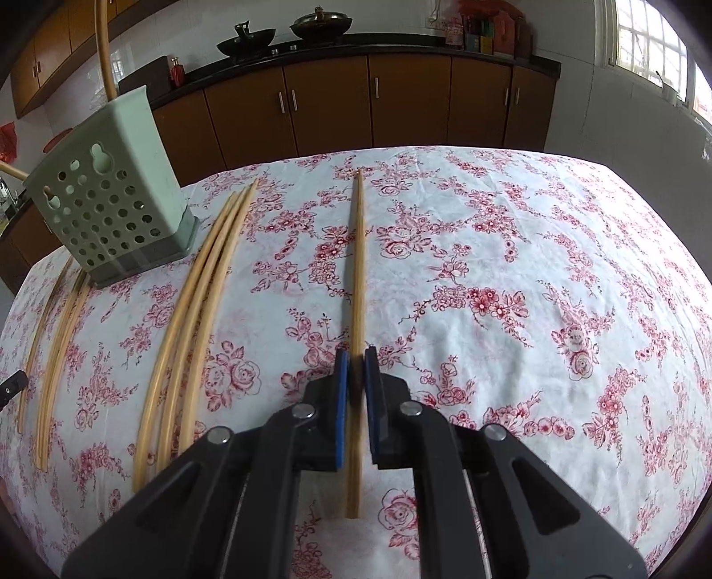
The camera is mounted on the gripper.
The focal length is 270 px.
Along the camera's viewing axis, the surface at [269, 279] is 16.8 centimeters out.
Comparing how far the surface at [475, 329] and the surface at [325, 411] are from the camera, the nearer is the surface at [325, 411].
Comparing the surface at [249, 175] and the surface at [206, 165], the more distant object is the surface at [206, 165].
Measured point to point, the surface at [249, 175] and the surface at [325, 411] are 27.5 centimeters apart.
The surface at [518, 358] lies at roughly 12.1 centimeters from the camera.
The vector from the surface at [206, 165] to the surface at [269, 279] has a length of 132.9 centimeters.
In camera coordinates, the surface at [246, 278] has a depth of 17.0 centimeters.
